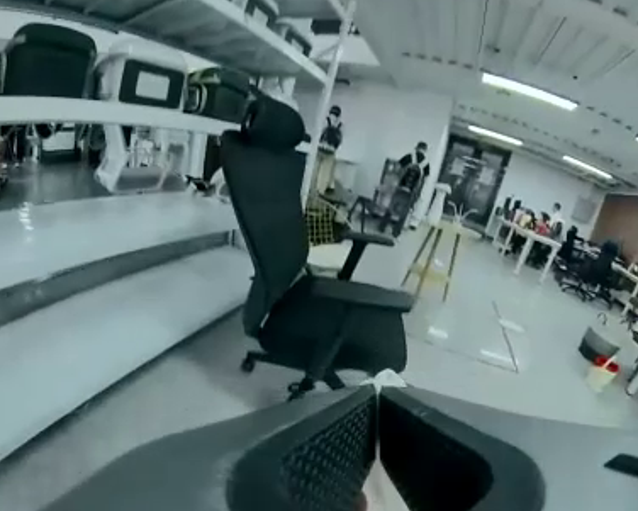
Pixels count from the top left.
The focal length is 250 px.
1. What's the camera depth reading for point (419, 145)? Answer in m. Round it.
3.8
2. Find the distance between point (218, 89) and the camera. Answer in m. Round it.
1.0
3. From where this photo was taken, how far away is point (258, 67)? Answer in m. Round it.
1.4
